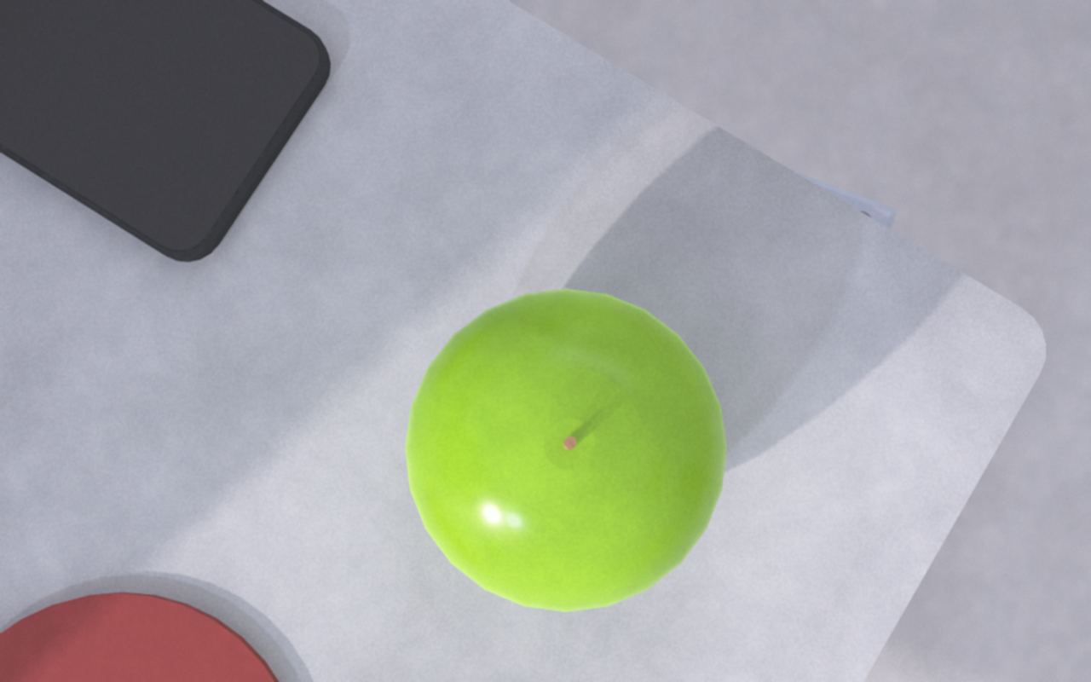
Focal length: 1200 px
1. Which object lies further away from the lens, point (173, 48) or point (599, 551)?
point (173, 48)
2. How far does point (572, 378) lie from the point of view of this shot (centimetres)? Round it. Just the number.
26
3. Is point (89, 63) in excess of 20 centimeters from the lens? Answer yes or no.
yes
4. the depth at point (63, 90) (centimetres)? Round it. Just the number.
32
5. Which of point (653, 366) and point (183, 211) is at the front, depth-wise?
point (653, 366)
